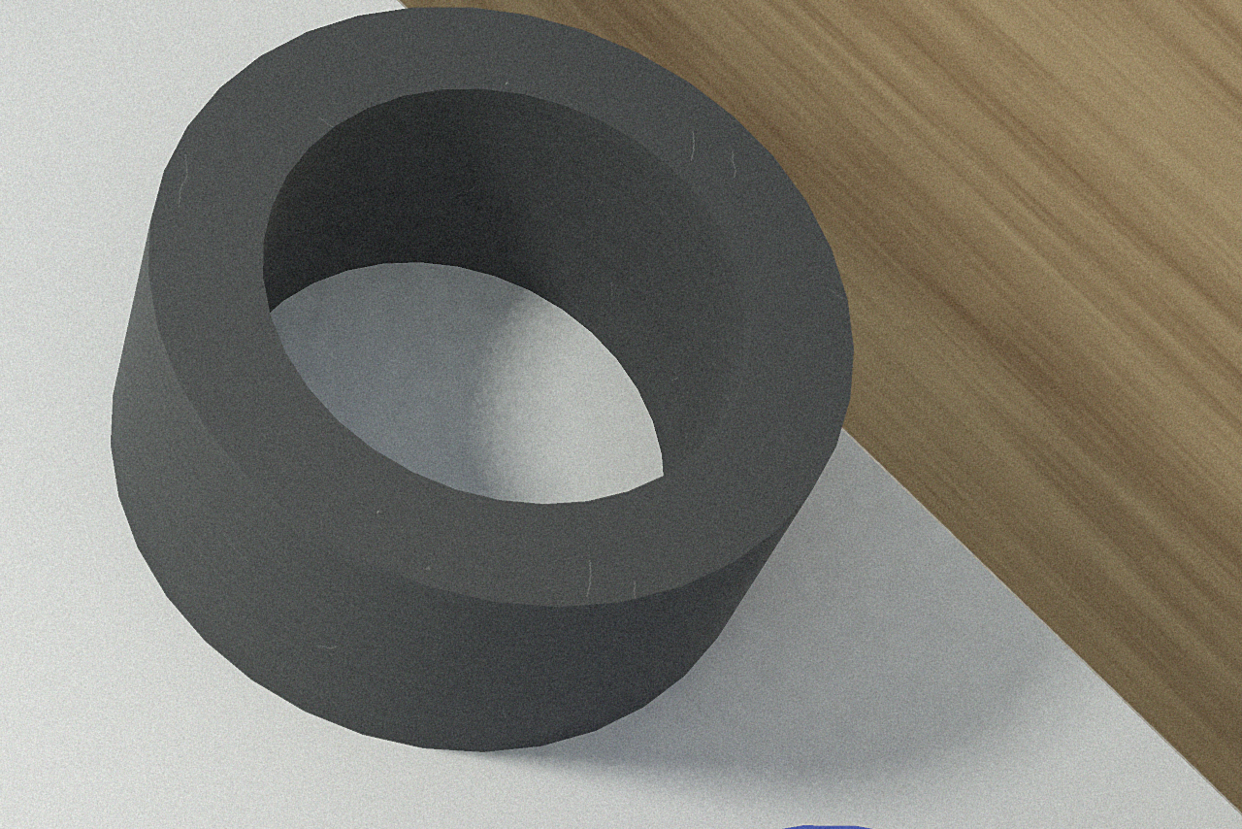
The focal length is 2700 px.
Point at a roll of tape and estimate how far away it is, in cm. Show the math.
Location: (540, 211)
Endpoints: (384, 739), (575, 29)
Size in the image = √((575 − 384)² + (739 − 29)²) = 735 px
Actual size ≈ 11.9 cm
Depth = focal length × actual size / size in the image = 2700 × 11.9 / 735 = 43.7 cm
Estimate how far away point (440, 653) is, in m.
0.393
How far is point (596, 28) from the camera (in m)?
0.991
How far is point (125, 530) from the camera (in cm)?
42.4
